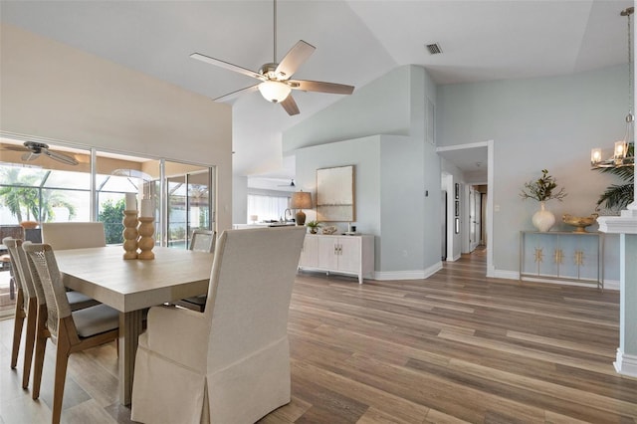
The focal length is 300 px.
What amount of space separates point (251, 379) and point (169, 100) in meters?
4.30

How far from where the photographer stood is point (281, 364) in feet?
5.31

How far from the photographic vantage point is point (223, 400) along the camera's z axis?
134 cm

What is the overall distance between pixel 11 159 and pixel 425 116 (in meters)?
5.59

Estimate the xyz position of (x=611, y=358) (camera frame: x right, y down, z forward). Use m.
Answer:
(2.14, 1.07, 2.19)

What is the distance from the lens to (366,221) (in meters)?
5.05

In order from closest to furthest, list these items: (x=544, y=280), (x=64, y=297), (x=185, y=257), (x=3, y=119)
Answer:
1. (x=64, y=297)
2. (x=185, y=257)
3. (x=3, y=119)
4. (x=544, y=280)

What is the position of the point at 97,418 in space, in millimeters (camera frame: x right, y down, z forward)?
(-1145, 1068, 1551)

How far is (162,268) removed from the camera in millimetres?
1765

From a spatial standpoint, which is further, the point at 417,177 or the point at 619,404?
the point at 417,177

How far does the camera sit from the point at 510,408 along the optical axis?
165 centimetres

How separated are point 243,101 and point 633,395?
569 cm

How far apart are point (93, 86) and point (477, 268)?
22.2ft

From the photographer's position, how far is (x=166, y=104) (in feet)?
14.4

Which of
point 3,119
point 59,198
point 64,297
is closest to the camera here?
point 64,297

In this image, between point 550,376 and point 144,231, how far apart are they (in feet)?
9.51

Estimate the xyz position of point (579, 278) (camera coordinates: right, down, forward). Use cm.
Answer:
(389, 98, 446)

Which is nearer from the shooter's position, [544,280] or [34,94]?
[34,94]

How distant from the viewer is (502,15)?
3.46 meters

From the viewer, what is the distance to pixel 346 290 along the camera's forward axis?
4.21 meters

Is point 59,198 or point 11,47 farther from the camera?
point 59,198

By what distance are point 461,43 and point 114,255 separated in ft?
15.6

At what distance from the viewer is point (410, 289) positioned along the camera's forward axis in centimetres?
424
